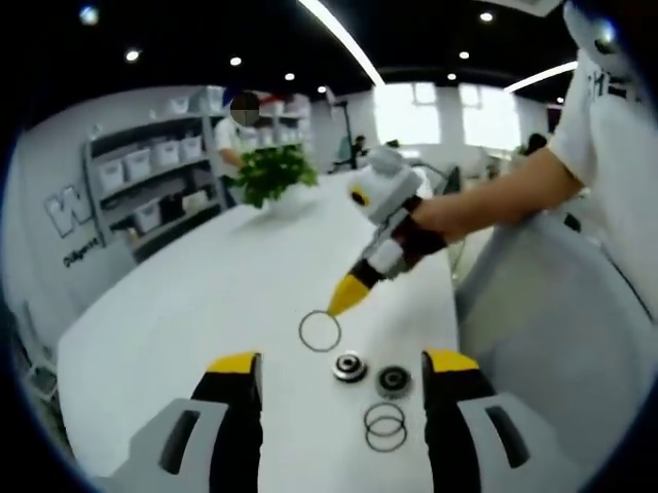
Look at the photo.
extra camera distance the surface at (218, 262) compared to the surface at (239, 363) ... 0.511 metres
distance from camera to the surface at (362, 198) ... 0.243 metres
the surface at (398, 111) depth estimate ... 4.075 metres
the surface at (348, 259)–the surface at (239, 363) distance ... 0.425 metres
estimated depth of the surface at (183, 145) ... 1.618 metres
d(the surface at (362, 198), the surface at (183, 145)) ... 2.338 metres
